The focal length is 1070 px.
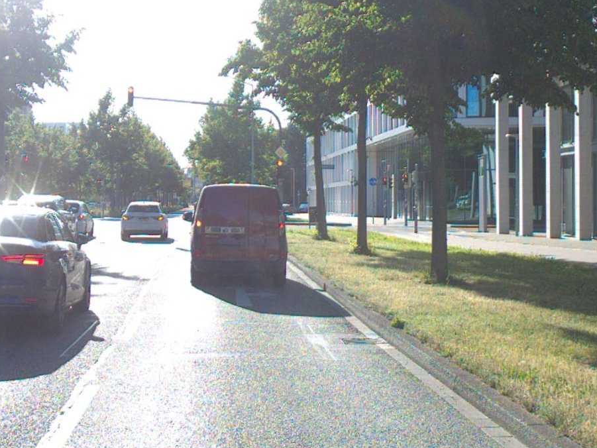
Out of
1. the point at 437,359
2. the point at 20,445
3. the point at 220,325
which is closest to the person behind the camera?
the point at 20,445

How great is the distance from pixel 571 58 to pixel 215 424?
15.3 meters

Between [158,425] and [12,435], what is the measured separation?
0.93 meters

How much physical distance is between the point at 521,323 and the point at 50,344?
5230 mm

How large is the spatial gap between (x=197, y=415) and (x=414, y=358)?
144 inches

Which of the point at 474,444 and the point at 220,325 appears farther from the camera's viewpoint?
the point at 220,325

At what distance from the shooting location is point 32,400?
309 inches

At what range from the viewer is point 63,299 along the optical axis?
486 inches

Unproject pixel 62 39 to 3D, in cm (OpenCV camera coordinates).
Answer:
(-844, -630, 3802)

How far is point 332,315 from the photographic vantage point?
46.8 feet

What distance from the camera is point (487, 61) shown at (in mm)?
18620

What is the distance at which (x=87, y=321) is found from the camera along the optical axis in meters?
13.0

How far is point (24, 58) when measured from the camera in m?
37.9

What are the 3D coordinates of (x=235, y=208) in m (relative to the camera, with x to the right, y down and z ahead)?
(-1.11, -0.26, 18.82)

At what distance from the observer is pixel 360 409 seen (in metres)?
7.67

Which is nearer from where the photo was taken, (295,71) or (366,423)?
(366,423)

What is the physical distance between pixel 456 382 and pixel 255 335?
326 centimetres

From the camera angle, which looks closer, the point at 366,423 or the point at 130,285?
the point at 366,423

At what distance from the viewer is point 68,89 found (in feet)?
126

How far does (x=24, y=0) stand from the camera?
37746 millimetres

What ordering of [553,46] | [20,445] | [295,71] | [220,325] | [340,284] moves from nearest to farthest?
[20,445], [220,325], [340,284], [553,46], [295,71]

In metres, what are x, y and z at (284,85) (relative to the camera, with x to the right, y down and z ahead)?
(-0.48, -4.55, 36.66)

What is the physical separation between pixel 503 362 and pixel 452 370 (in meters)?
0.52
